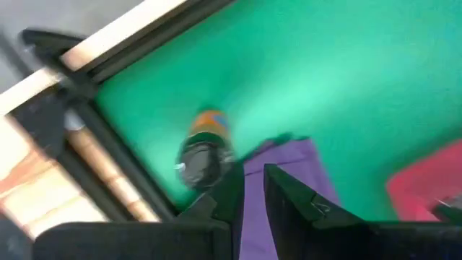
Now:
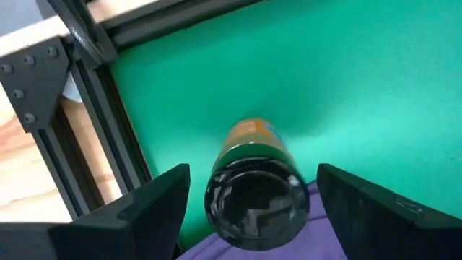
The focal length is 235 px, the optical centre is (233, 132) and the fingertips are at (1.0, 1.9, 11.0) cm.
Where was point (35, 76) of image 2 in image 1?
[42, 119]
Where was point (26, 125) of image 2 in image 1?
[45, 155]
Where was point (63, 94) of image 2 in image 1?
[65, 127]
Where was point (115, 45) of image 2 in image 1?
[95, 82]
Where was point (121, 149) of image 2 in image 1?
[119, 154]
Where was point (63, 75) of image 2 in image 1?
[62, 114]
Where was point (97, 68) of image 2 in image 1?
[85, 102]
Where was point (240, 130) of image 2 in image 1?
[198, 122]
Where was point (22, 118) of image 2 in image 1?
[40, 151]
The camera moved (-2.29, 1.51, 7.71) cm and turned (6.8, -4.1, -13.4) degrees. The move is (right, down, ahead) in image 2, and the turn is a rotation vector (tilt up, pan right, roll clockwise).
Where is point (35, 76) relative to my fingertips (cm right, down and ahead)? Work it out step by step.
Same point in image 1: (42, 119)
Lens distortion: small
Without the rotation = (42, 119) rotated by (-6.8, 4.1, 13.4) degrees = (74, 107)
Shift in x = 74 - 35 = 39 px
Pixels from centre = 74 - 233 = -159 px
Depth = (focal length * move right - pixels from centre * move ahead) / shift = (235 * (-2.29) - (-159) * 7.71) / 39 = (-538.15 - (-1225.89)) / 39 = 687.74 / 39 = 17.6 cm
Right of the camera ~ -15.0 cm
Down from the camera ~ -4.2 cm
From the fingertips = (right, down, depth) - fingertips = (-15.0, -4.2, 17.6) - (1.0, 1.9, 11.0) = (-16.0, -6.1, 6.6) cm
Is that point where the fingertips would close? no
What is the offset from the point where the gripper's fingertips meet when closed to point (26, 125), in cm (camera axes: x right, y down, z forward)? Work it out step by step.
Same point in image 1: (45, 155)
Lens distortion: small
Without the rotation = (45, 155) rotated by (-6.8, 4.1, 13.4) degrees = (66, 141)
Shift in x = 66 - 26 = 40 px
Pixels from centre = 66 - 233 = -167 px
Depth = (focal length * move right - pixels from centre * move ahead) / shift = (235 * (-2.29) - (-167) * 7.71) / 40 = (-538.15 - (-1287.57)) / 40 = 749.42 / 40 = 18.7 cm
Right of the camera ~ -16.7 cm
Down from the camera ~ -0.6 cm
From the fingertips = (right, down, depth) - fingertips = (-16.7, -0.6, 18.7) - (1.0, 1.9, 11.0) = (-17.7, -2.5, 7.7) cm
Is that point where the fingertips would close? no
